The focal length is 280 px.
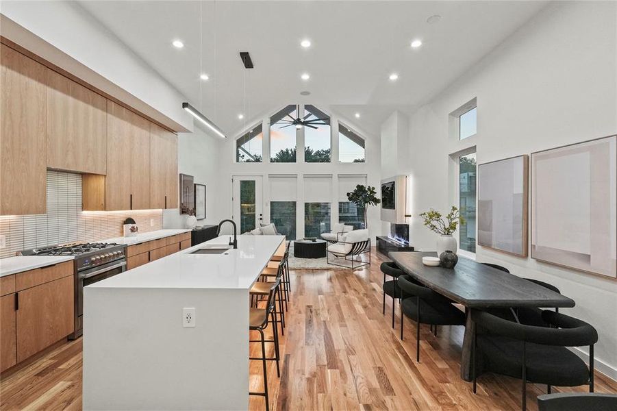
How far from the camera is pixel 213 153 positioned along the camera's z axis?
866cm

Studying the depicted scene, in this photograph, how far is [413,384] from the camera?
2.24m

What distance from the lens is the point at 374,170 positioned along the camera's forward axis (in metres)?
9.04

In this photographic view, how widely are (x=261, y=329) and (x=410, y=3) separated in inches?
133

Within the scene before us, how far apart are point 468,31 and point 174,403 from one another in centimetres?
458

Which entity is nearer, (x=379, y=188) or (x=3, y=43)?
(x=3, y=43)

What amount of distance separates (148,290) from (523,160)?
380cm

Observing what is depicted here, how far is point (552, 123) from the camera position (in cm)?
284

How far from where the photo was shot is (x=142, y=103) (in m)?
3.95

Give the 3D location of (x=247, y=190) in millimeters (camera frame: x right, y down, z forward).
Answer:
(-1946, -470, 9078)

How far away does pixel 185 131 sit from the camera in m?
5.55

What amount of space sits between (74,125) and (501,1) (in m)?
4.67

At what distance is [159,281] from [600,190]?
3496 millimetres

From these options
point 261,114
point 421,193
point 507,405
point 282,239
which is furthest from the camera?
point 261,114

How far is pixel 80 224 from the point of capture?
3688 mm

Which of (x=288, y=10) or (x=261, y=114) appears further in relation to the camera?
(x=261, y=114)

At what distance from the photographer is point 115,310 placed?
1.84 m

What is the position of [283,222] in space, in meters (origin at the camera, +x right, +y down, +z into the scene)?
(-0.81, 0.54, 9.07)

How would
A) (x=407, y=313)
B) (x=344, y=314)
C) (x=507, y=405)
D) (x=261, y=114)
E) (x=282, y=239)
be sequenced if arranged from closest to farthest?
(x=507, y=405) < (x=407, y=313) < (x=344, y=314) < (x=282, y=239) < (x=261, y=114)

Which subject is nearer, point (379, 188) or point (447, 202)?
point (447, 202)

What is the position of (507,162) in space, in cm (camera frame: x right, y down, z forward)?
(239, -52, 342)

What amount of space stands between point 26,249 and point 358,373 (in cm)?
347

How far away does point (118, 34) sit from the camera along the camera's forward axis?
330cm
